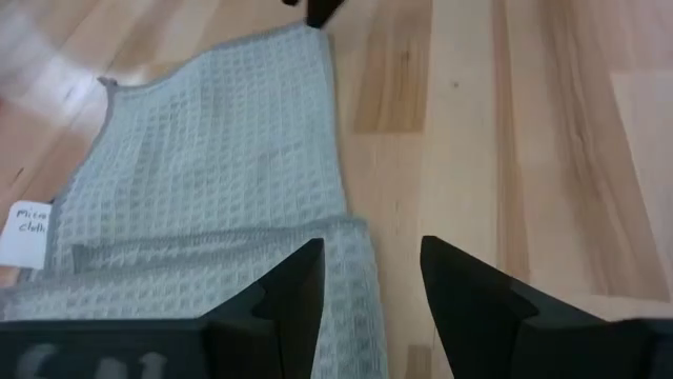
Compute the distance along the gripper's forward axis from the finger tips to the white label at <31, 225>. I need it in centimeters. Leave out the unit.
7.7

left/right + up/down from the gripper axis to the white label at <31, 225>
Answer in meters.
left 0.187 and down 0.028

